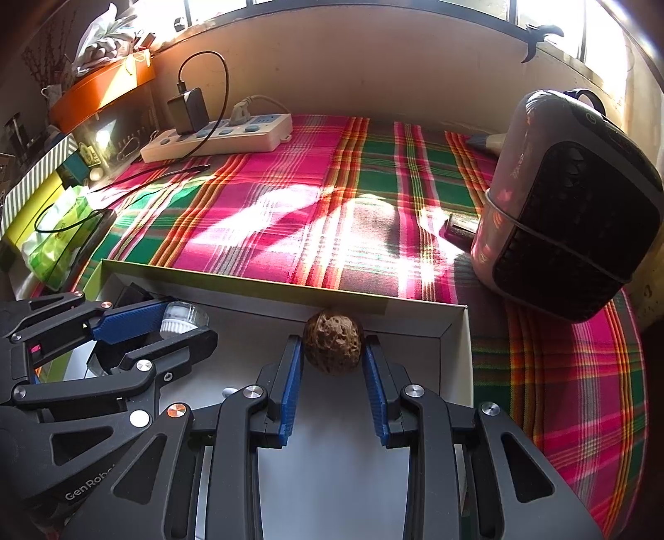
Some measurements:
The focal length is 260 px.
Q: Can you tell me which is farther away, the spot at (533,274) or the spot at (261,430)?
Options: the spot at (533,274) | the spot at (261,430)
A: the spot at (533,274)
Q: Now determine: the spot at (517,121) or the spot at (346,64), which is farther from the camera?
Options: the spot at (517,121) | the spot at (346,64)
A: the spot at (346,64)
Q: If you stretched a string from the spot at (346,64) straight to the spot at (517,121), how long would it be?
Options: 13.0 inches | 8.2 inches | 20.8 inches
A: 13.0 inches
Q: Which one is farther, camera-wise: the spot at (420,380) or the spot at (358,209)?
Options: the spot at (420,380) | the spot at (358,209)
A: the spot at (358,209)
Q: Say whether the spot at (328,188) is located less than 20 inches from the camera that shot this.
Options: No | Yes
A: Yes
Q: How far apart are the spot at (358,209) and the spot at (328,188) in real space, point to point?
Options: 1.6 inches | 1.1 inches
A: 1.6 inches
Q: What's the distance between the spot at (420,380) and the spot at (261,430)?
Options: 6.3 inches | 3.4 inches
A: 3.4 inches
